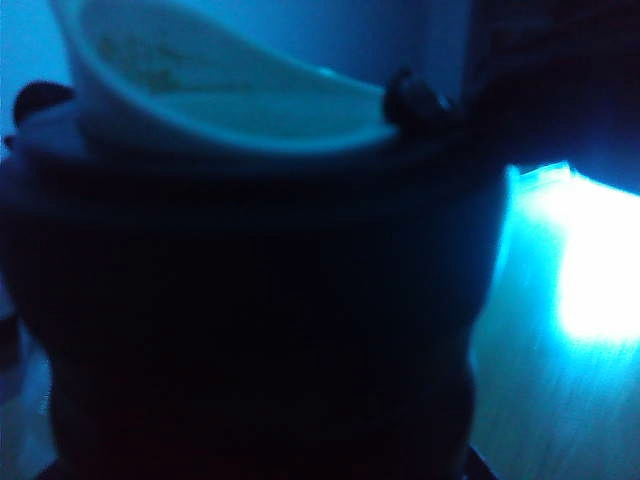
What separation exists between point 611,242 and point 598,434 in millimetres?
561

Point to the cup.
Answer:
(249, 330)

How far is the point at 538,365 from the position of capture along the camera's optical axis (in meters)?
0.552

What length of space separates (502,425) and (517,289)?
31.4cm

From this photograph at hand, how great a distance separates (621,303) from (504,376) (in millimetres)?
280

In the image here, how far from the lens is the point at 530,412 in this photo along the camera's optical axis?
1.577ft

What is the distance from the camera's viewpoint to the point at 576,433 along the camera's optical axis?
45.2 cm

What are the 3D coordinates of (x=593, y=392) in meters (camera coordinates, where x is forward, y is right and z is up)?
(0.506, 0.297, -0.171)

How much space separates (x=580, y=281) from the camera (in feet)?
2.462

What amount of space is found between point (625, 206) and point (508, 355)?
29.38 inches

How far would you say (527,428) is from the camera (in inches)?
18.09

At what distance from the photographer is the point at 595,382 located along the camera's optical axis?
52.3 cm

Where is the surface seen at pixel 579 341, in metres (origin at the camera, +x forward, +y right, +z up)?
(0.596, 0.331, -0.134)

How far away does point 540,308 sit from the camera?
2.211ft

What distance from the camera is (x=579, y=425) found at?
0.462 meters
